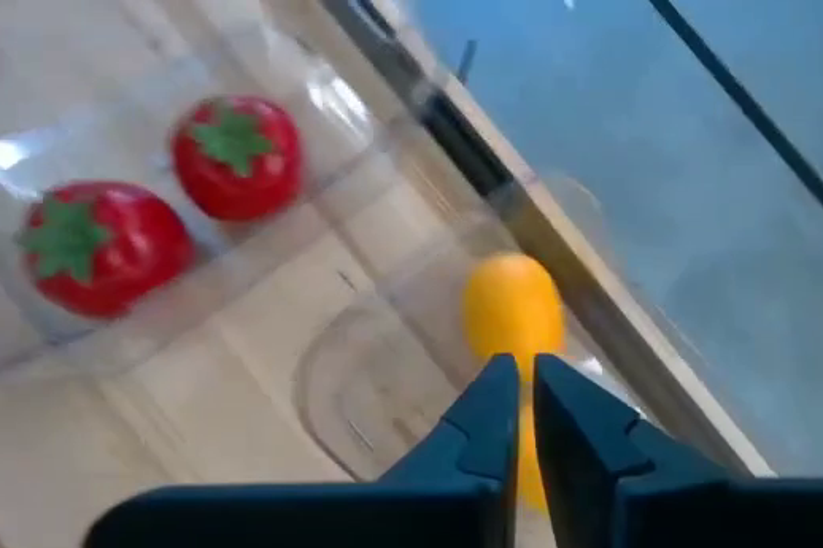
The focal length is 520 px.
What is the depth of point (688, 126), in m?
1.434
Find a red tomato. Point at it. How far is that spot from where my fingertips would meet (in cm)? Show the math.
Where the fingertips would meet: pixel (534, 376), depth ≈ 10.9 cm
Red tomato: pixel (105, 243), depth ≈ 23.1 cm
Forward = object depth − fingertip depth = 23.1 − 10.9 = 12.2 cm
Right of the fingertips ≈ -18.2 cm
Down from the fingertips ≈ -3.9 cm
Straight-line distance = √(forward² + right² + down²) = √(12.2² + (-18.2)² + (-3.9)²) = 22.3 cm
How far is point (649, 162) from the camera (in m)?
1.370
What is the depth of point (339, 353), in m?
0.307
